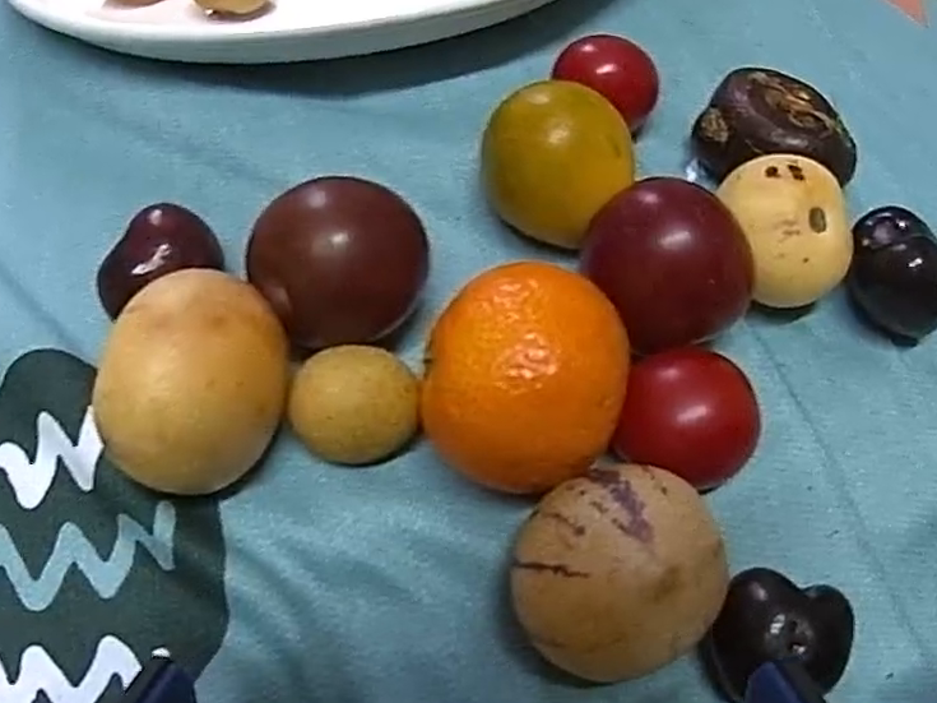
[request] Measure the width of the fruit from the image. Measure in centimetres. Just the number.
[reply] 3.9
